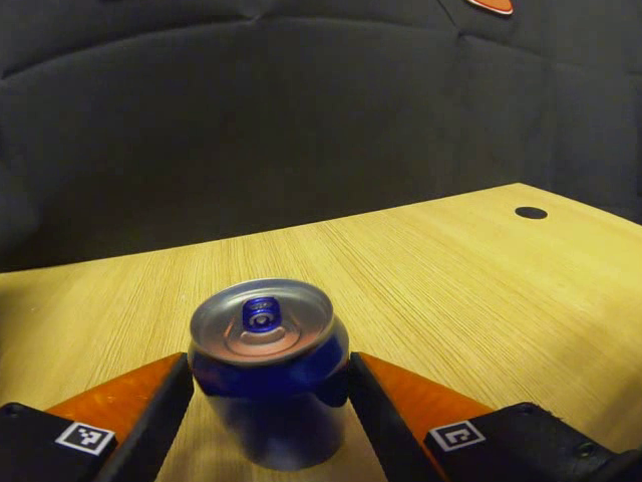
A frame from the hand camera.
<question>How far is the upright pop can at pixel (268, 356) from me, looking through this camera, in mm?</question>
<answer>Depth: 103 millimeters.</answer>
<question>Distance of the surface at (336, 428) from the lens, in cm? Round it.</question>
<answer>14 centimeters.</answer>
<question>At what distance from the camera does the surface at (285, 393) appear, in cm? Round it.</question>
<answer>That's 10 centimeters.</answer>
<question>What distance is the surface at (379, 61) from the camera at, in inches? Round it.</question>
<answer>About 15 inches.</answer>
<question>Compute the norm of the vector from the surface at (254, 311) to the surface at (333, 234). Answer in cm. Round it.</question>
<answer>Best guess: 35 centimeters.</answer>
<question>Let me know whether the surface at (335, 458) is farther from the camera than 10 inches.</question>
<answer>No.</answer>
